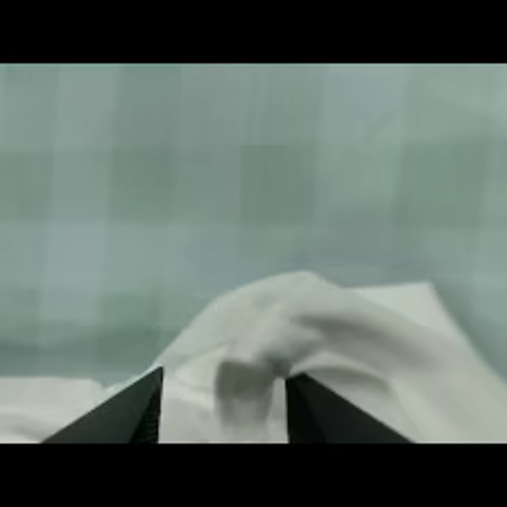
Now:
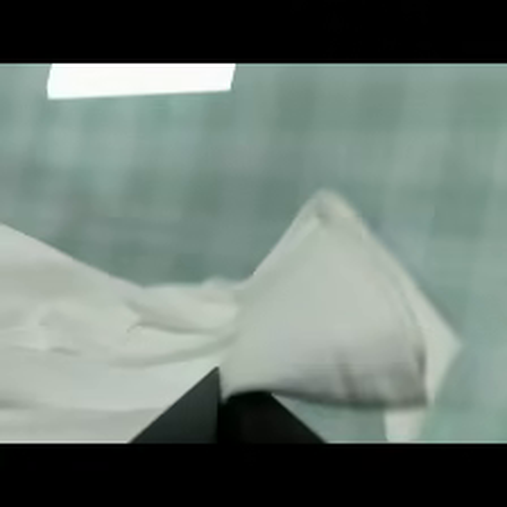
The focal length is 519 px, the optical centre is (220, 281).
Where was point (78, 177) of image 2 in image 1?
out of view
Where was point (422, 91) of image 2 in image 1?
out of view
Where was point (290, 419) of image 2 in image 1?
on the gripper
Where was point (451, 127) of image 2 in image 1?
out of view
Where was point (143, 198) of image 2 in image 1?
out of view
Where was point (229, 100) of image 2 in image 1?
out of view
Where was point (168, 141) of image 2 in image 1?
out of view
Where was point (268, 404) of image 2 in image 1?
on the gripper
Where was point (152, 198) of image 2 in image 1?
out of view
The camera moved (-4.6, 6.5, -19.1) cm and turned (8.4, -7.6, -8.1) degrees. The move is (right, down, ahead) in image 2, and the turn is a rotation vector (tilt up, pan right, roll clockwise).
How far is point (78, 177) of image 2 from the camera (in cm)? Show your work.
Same point in image 1: out of view, so can't triangulate
Depth ≈ 58.4 cm
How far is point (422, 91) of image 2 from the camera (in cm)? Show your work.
Same point in image 1: out of view, so can't triangulate
Depth ≈ 43.2 cm
